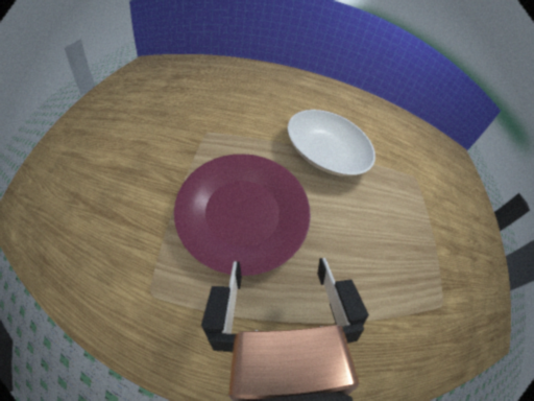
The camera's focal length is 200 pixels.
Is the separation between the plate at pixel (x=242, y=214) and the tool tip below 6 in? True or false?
True.
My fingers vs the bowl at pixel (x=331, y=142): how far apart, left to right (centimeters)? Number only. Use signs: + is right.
10.2
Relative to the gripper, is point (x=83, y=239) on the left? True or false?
True.
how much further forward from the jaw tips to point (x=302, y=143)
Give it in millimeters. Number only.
188
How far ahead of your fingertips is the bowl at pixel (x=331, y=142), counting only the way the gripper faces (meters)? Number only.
0.204
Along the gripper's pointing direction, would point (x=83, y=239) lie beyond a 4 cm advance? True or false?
False.
